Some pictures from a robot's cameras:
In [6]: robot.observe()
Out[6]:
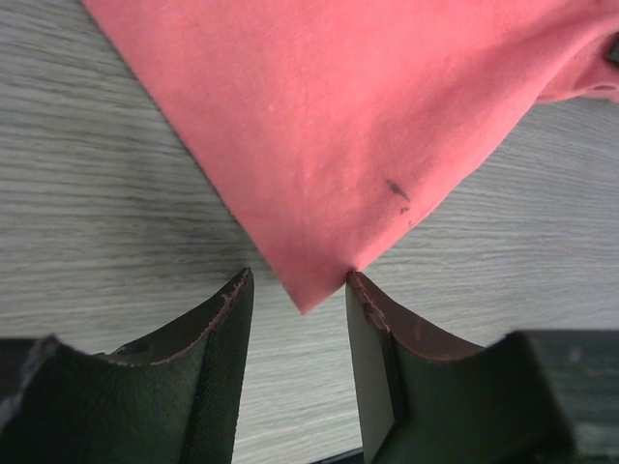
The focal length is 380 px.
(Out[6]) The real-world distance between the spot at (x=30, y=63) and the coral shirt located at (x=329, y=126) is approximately nine centimetres.
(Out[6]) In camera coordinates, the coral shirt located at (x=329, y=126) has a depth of fourteen centimetres.
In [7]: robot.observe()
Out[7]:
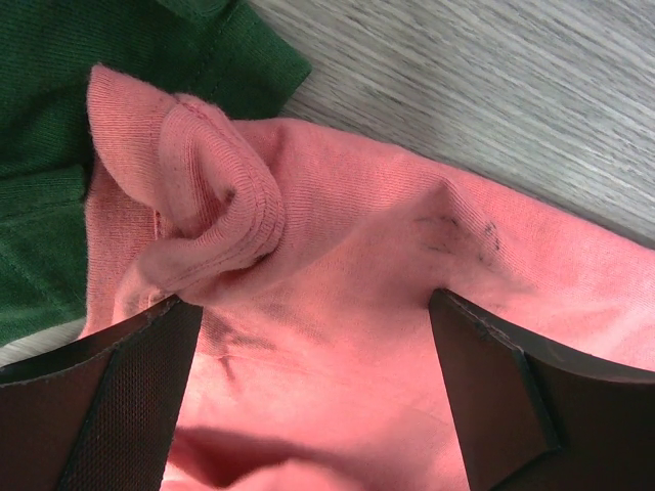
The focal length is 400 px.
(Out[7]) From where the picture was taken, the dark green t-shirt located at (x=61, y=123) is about nine centimetres away.
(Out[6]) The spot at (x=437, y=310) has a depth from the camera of twenty-two centimetres.
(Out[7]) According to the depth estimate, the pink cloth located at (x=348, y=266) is fourteen centimetres from the camera.
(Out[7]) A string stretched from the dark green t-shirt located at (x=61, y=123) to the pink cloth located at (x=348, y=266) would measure nine centimetres.
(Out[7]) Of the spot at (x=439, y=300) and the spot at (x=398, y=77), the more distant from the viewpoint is the spot at (x=439, y=300).
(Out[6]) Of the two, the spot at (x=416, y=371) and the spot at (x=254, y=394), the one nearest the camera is the spot at (x=416, y=371).
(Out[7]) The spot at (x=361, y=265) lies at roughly fourteen centimetres from the camera.
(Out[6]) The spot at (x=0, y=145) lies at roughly ten centimetres from the camera.
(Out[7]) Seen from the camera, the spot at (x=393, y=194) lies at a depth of twelve centimetres.
